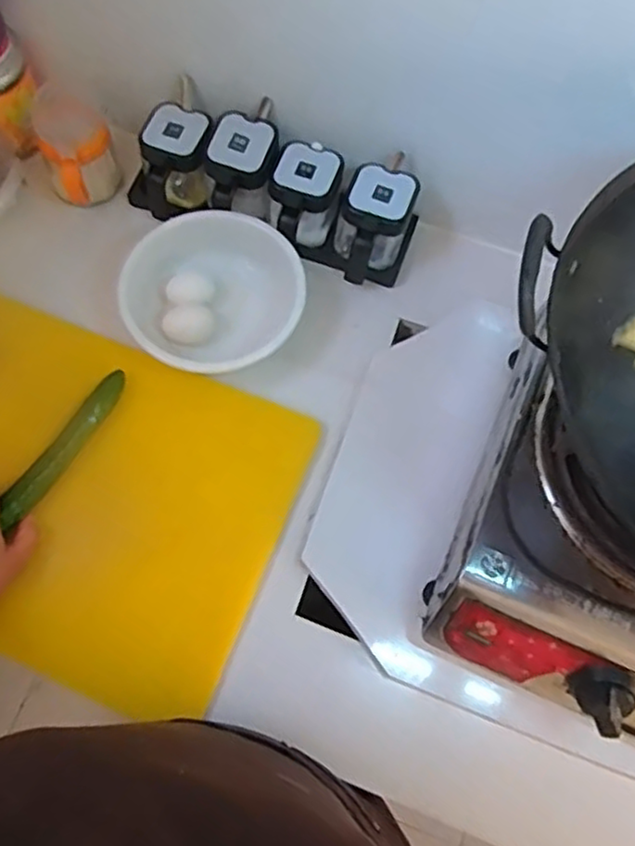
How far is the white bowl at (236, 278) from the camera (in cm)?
72.2
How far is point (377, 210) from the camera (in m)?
0.70
